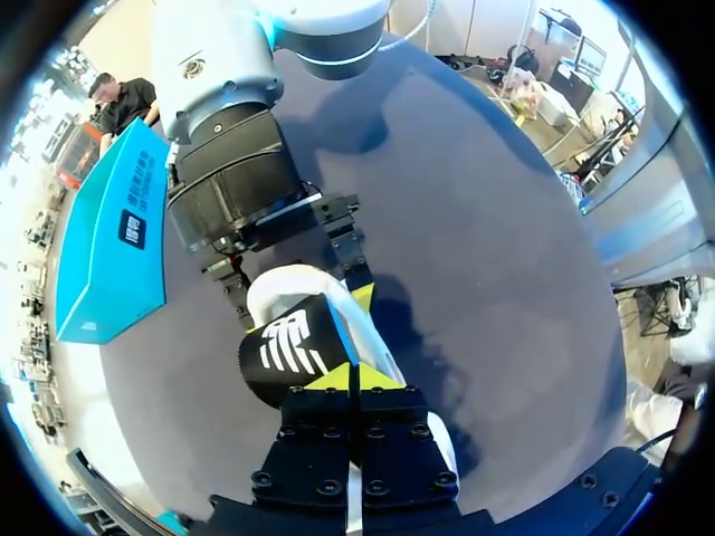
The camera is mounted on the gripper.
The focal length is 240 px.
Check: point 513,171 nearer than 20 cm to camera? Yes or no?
No.

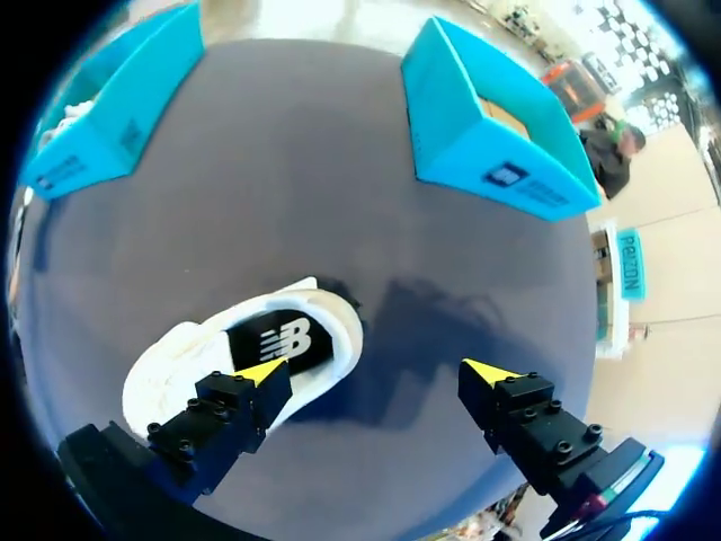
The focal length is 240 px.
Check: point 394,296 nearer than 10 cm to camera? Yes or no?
No.

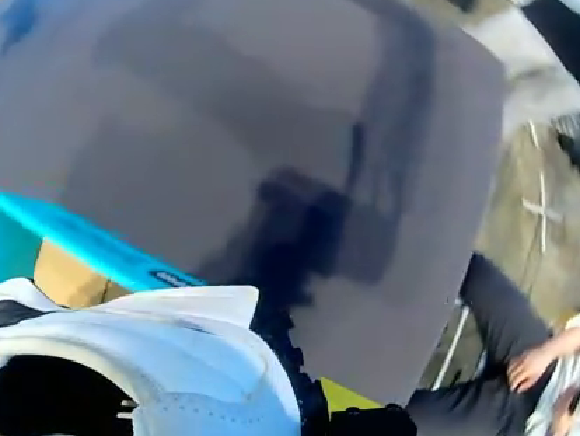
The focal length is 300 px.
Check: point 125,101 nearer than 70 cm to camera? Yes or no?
Yes.

